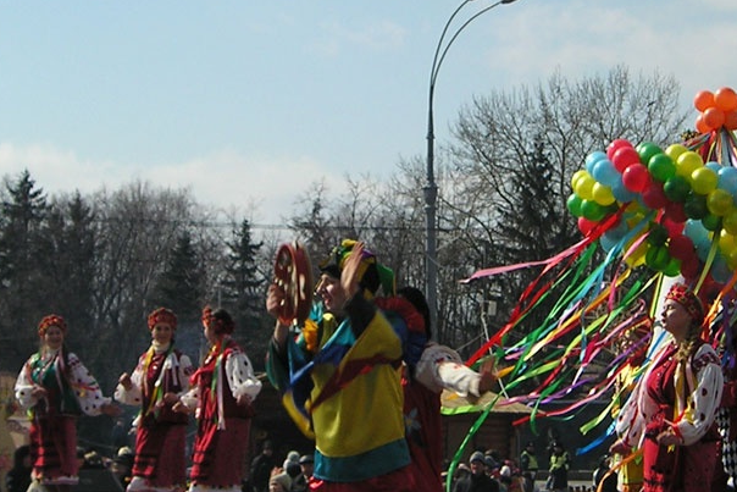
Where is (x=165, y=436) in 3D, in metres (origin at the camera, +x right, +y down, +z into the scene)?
(-1.73, 1.63, 14.23)

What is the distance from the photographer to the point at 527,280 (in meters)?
41.4

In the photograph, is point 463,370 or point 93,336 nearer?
point 463,370

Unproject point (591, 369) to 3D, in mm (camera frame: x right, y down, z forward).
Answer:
(1653, 915, 12193)

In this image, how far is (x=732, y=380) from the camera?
11.8 metres

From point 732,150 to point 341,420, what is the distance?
262 inches

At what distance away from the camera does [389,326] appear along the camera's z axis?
6.45 metres

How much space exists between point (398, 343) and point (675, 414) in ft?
9.64

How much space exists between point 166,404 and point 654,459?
6138 millimetres

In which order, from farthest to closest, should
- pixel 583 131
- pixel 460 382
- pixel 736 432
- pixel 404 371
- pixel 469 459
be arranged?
pixel 583 131 > pixel 469 459 > pixel 736 432 > pixel 404 371 > pixel 460 382

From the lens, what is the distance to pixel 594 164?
427 inches

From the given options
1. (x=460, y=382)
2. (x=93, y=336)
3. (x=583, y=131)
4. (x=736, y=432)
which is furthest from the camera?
(x=93, y=336)

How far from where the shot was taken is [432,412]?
766 cm

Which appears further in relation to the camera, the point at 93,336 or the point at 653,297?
the point at 93,336

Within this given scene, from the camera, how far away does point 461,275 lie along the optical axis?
43550 mm

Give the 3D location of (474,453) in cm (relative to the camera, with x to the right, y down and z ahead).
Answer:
(164, 322, 2558)

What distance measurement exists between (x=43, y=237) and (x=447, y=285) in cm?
2712

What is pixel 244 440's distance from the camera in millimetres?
13360

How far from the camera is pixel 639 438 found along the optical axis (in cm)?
978

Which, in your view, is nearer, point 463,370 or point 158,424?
point 463,370

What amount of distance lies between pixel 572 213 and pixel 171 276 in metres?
53.8

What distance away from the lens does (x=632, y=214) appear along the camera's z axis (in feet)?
35.0

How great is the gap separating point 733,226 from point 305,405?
4.87 metres
